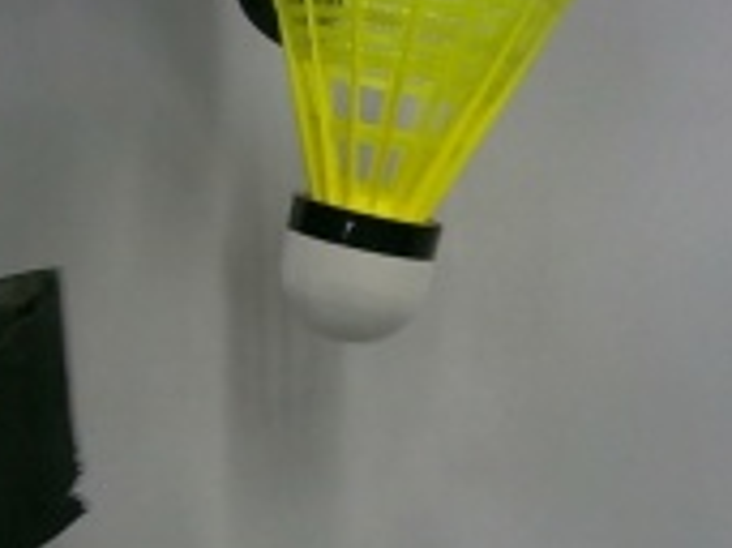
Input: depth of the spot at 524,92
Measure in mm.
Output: Depth: 248 mm.
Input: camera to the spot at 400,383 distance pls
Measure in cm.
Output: It's about 22.5 cm away.
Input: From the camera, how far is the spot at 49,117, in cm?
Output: The spot at 49,117 sits about 25.0 cm away.
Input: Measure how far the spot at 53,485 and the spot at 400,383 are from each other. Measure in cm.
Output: I get 14.3 cm.
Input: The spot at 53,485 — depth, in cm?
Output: Around 8.7 cm.
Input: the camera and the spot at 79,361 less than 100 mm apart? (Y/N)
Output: N.
